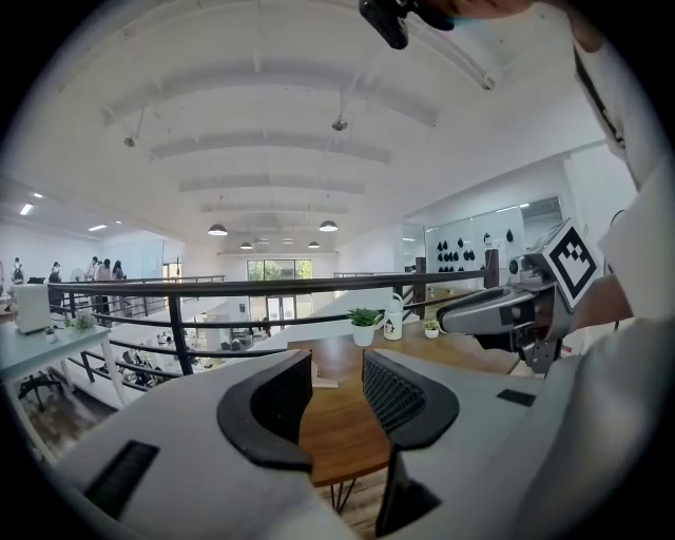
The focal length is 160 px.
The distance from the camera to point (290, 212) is 5.43m.
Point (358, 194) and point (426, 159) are 2.48m apart.
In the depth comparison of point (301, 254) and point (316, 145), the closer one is point (316, 145).
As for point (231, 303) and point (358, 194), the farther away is point (231, 303).
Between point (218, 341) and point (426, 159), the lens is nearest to point (426, 159).
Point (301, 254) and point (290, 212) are 1.78m apart.
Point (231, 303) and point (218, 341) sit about 1.72m from each other.
